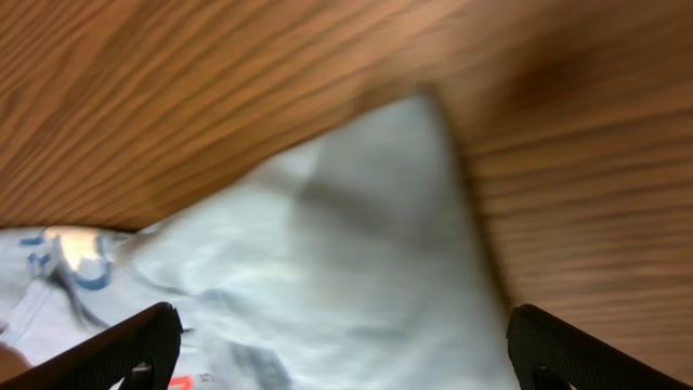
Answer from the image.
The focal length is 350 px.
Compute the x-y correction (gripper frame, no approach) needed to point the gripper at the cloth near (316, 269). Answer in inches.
left 0.5 in; down 1.2 in

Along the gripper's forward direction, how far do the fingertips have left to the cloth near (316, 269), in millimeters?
about 64 mm

